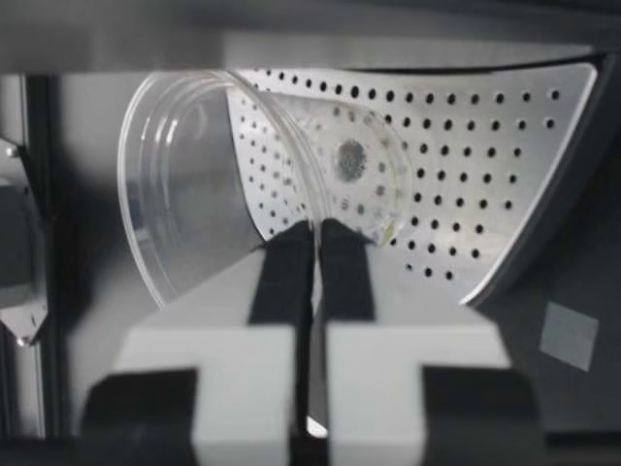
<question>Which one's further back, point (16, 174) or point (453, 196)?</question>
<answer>Farther: point (16, 174)</answer>
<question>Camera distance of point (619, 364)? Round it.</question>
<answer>I'd estimate 21 centimetres.</answer>
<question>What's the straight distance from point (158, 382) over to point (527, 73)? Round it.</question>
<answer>Looks like 17 centimetres.</answer>
